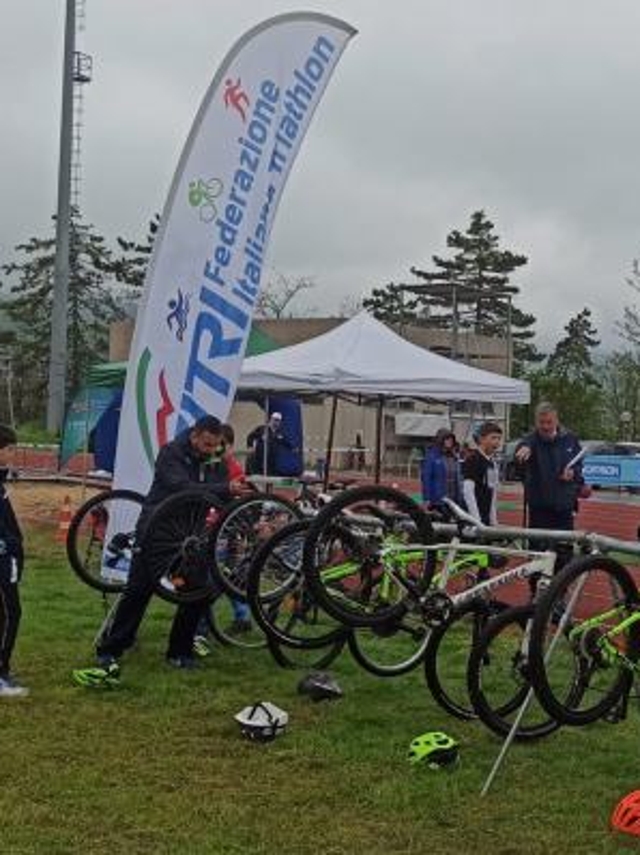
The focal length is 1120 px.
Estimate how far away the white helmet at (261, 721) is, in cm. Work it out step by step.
Edge pixels: (233, 719), (290, 719)
Physical size ≈ 28.2 cm
Size in the image = 290 - 233 = 57 px
Distance = focal length × physical size / size in the image = 1120 × 28.2 / 57 = 554.1 cm
